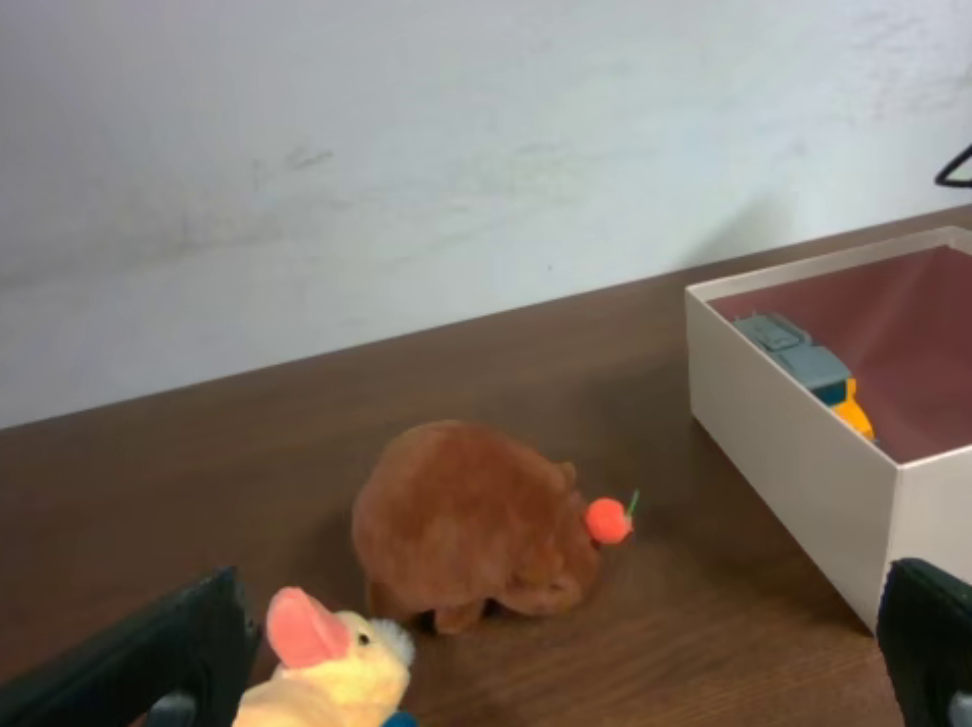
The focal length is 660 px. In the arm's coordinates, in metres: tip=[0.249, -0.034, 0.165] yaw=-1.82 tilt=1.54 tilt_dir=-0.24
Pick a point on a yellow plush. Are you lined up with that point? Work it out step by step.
Yellow plush: at (337, 685)
Where the gripper would land if it went straight down: below the image
Error right in the image ≈ -0.104 m
Error up in the image ≈ 0.088 m
Image right, in the arm's axes = (cos(yaw), sin(yaw)) = (cos(-1.82), sin(-1.82)) = (-0.247, -0.969)
Image up, in the arm's axes = (-sin(yaw), cos(yaw)) = (0.969, -0.247)
Move = error right × image right + error up × image up = -0.104 × (-0.247, -0.969) + 0.088 × (0.969, -0.247) = (0.111, 0.079) m
New position = tip + move = (0.249, -0.034) + (0.111, 0.079) = (0.360, 0.045) m
Distance to move = √(0.111² + 0.079²) = 0.136 m
Lined up (within 0.02 m)? 0.136 ≥ 0.02, so no
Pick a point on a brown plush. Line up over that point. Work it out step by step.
Brown plush: at (469, 508)
Where the gripper would land if it went straight down: below the image
Error right in the image ≈ -0.058 m
Error up in the image ≈ 0.152 m
Image right, in the arm's axes = (cos(yaw), sin(yaw)) = (cos(-1.82), sin(-1.82)) = (-0.247, -0.969)
Image up, in the arm's axes = (-sin(yaw), cos(yaw)) = (0.969, -0.247)
Move = error right × image right + error up × image up = -0.058 × (-0.247, -0.969) + 0.152 × (0.969, -0.247) = (0.162, 0.019) m
New position = tip + move = (0.249, -0.034) + (0.162, 0.019) = (0.411, -0.015) m
Distance to move = √(0.162² + 0.019²) = 0.163 m
Lined up before moving (within 0.02 m)? 0.163 ≥ 0.02, so no
